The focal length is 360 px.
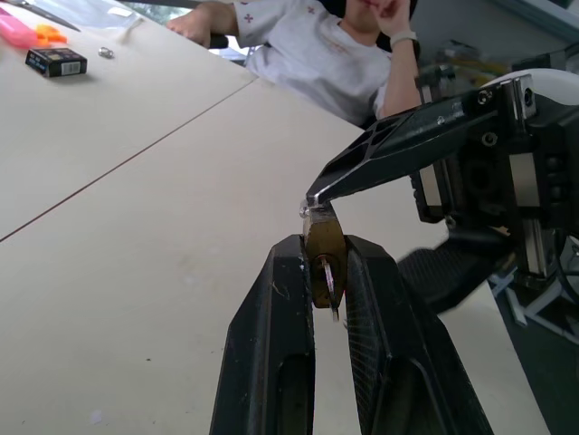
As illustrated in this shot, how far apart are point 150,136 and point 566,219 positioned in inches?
13.07

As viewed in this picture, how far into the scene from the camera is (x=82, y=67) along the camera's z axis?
0.375 m

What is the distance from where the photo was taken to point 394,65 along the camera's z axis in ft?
2.774

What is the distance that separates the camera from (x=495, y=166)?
0.126 meters

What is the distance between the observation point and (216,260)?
0.850 feet

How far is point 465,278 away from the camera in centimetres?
13.4

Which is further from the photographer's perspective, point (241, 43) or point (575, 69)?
point (241, 43)

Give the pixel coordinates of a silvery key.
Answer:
(331, 288)

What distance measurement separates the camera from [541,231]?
0.125 m

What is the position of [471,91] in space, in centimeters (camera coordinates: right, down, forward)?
(6.4, -4.5, 12.4)

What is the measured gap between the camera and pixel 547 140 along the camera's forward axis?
111mm

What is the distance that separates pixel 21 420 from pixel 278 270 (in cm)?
14.7

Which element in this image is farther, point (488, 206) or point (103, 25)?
point (103, 25)

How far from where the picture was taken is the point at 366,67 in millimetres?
952

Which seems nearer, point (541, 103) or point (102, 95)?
point (541, 103)

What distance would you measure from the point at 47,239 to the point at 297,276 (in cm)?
20.4

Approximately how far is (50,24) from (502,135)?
531 millimetres

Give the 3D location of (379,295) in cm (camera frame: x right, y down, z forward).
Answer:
(1.7, 1.5, 6.9)
